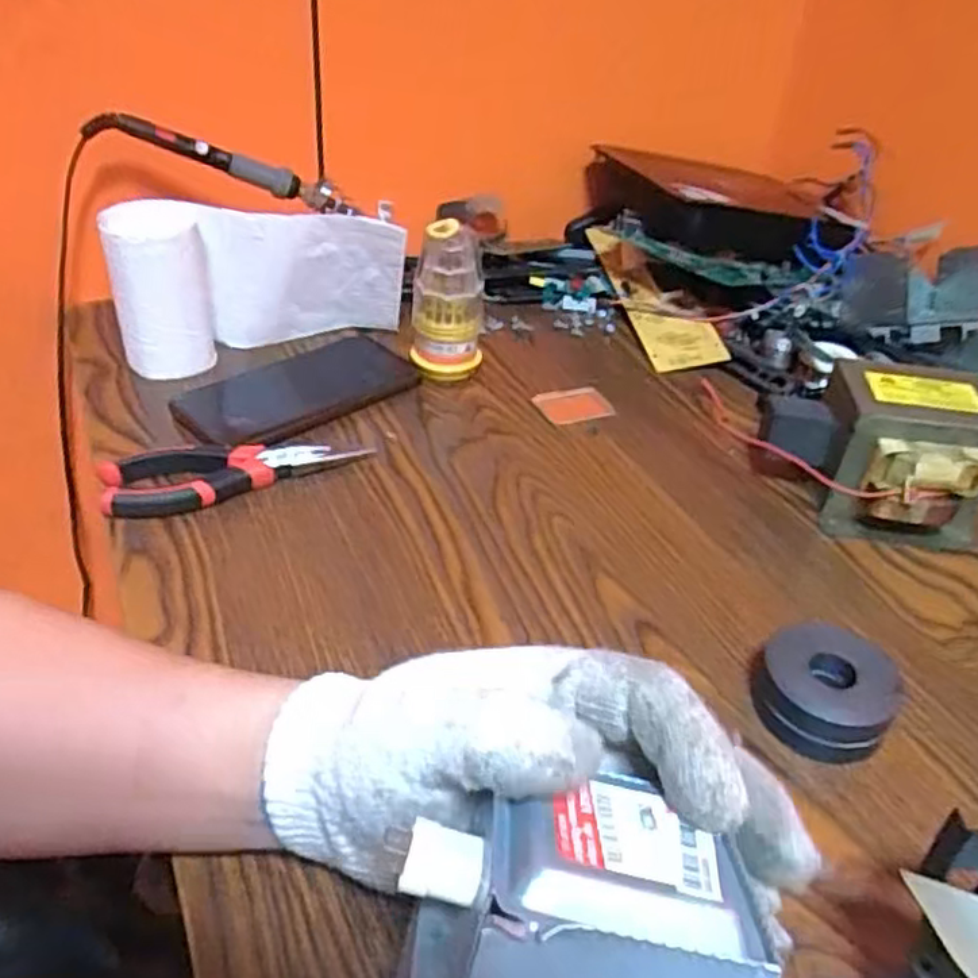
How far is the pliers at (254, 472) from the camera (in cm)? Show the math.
Edges: (101, 501), (374, 450)
True span across the line of sight ≈ 17.0 cm
Apparent span = √((374 - 101)² + (501 - 450)²) = 278 px
Focal length ≈ 870 px
Depth = focal length × true span / apparent span = 870 × 17.0 / 278 = 53.2 cm
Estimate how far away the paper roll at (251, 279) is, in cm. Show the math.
Edges: (109, 284), (403, 284)
True span across the line of sight ≈ 21.9 cm
Apparent span = 403 - 109 = 294 px
Depth = focal length × true span / apparent span = 870 × 21.9 / 294 = 64.8 cm
